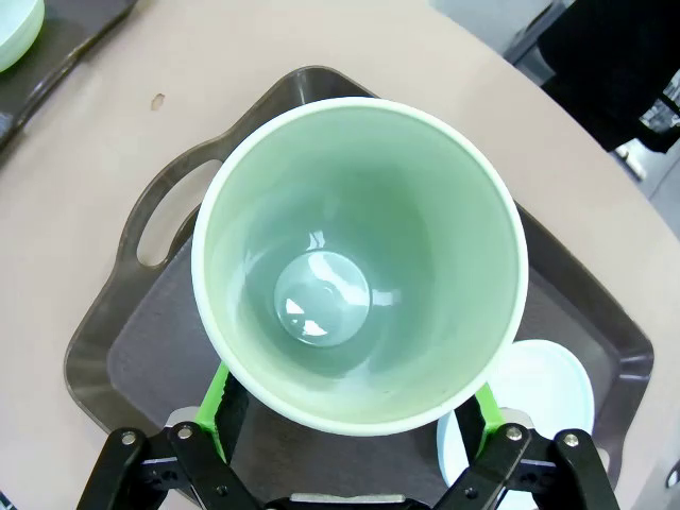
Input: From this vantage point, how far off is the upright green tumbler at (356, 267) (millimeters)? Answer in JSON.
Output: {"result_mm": 196}
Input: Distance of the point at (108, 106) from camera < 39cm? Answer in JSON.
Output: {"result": true}
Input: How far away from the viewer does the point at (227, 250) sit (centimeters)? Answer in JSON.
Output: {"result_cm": 11}
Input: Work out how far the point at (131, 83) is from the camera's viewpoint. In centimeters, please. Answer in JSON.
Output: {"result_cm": 26}
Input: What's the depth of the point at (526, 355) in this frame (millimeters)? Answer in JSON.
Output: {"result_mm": 211}
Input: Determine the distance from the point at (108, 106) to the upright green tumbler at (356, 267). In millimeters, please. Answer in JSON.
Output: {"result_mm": 243}
